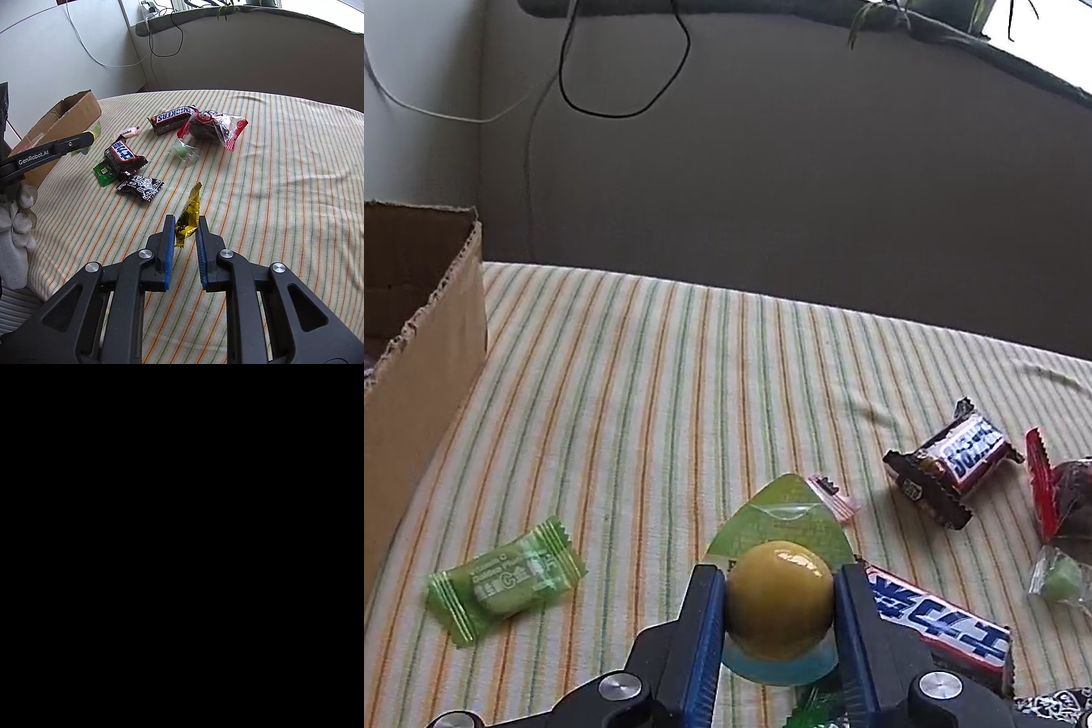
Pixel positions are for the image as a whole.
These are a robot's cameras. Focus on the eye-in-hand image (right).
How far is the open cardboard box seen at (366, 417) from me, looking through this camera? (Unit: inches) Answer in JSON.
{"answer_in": 4.6}
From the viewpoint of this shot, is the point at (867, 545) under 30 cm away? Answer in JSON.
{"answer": true}
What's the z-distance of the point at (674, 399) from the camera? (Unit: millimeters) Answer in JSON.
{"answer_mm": 226}
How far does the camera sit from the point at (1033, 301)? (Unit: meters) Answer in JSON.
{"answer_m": 0.742}
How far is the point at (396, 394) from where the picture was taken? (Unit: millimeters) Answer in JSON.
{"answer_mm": 136}
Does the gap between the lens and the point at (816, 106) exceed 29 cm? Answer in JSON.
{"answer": true}
